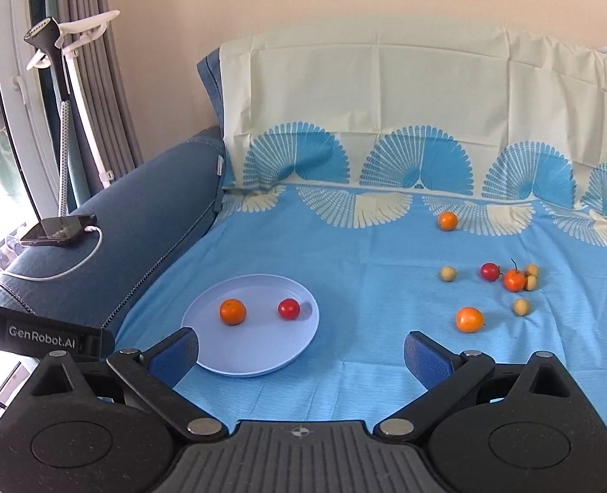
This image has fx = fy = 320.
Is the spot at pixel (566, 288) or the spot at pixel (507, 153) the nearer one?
spot at pixel (566, 288)
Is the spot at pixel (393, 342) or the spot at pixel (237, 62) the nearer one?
spot at pixel (393, 342)
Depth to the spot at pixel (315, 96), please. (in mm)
699
